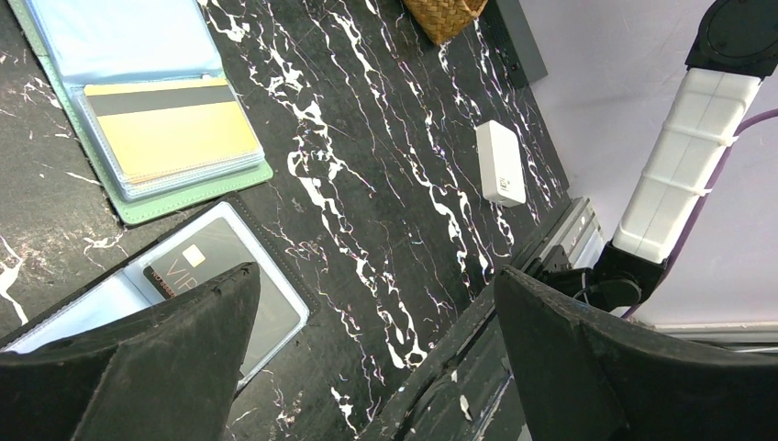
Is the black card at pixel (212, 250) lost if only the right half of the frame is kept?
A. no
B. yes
B
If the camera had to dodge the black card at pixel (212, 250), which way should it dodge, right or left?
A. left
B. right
B
